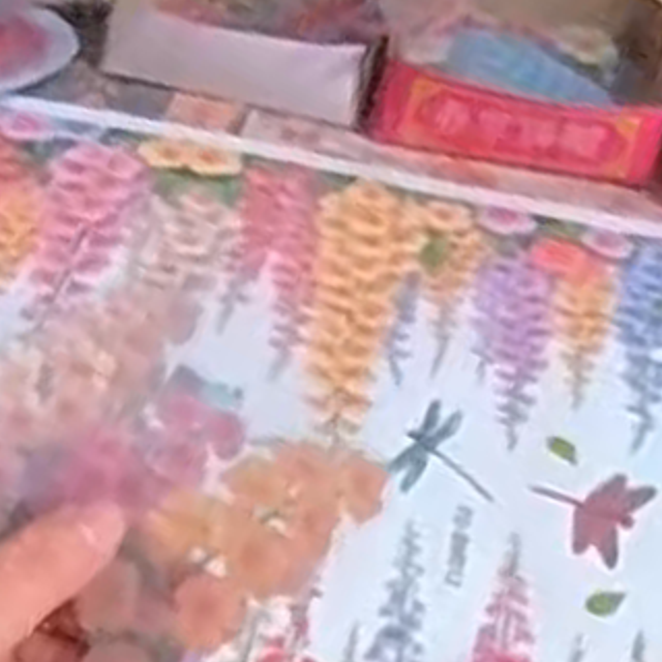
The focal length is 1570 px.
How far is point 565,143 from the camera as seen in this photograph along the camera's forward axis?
0.625 m

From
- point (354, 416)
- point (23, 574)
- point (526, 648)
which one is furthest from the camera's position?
point (354, 416)

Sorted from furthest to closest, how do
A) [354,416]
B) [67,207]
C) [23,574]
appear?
[67,207]
[354,416]
[23,574]

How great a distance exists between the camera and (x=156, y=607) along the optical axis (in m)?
0.382

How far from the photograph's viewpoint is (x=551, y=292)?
57.3cm

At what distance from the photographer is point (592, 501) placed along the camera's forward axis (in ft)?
1.619

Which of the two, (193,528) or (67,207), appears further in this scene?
(67,207)

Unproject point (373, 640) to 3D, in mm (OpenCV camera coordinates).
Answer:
(12, 87, 438)

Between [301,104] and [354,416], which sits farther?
[301,104]

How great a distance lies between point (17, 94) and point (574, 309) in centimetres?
23.6

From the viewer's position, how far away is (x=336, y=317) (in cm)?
54.6

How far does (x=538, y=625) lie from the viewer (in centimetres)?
45.0

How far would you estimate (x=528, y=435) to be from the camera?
0.513 meters

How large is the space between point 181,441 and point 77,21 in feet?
1.089

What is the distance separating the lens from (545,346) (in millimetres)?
552

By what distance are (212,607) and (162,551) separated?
0.062 ft

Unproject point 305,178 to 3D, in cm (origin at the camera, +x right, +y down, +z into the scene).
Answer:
(-1.0, -5.9, 60.8)

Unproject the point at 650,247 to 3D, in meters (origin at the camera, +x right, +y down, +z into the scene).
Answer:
(0.122, -0.032, 0.606)

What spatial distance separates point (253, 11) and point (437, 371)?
0.247 m

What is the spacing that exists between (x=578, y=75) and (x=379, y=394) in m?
0.255

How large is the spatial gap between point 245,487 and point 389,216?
0.778ft

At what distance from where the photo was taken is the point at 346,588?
45.0 cm

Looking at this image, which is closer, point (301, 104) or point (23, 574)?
point (23, 574)
